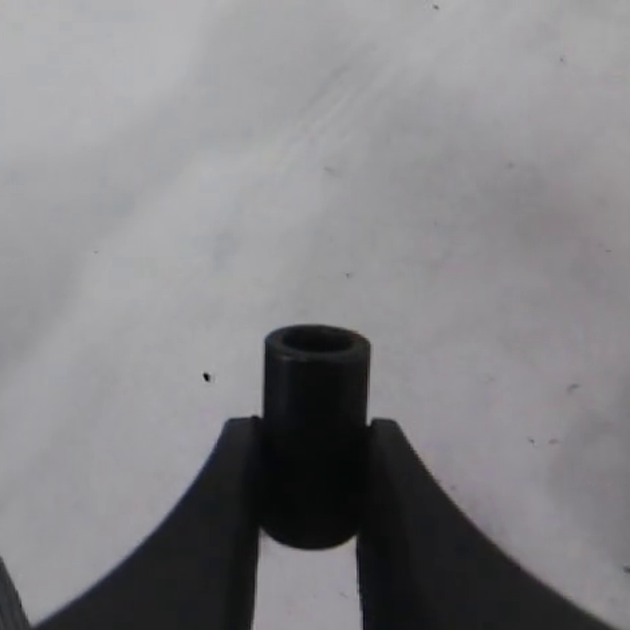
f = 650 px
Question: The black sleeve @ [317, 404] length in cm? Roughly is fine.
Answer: 4

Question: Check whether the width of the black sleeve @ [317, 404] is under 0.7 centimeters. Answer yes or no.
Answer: No

